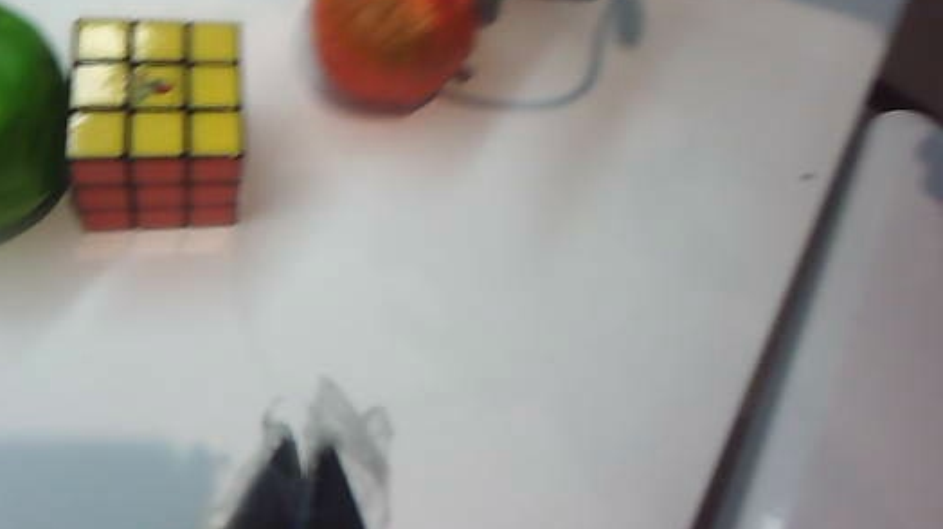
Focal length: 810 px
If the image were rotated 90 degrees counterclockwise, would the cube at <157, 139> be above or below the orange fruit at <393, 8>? below
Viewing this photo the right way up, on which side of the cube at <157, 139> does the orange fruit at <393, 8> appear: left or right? right
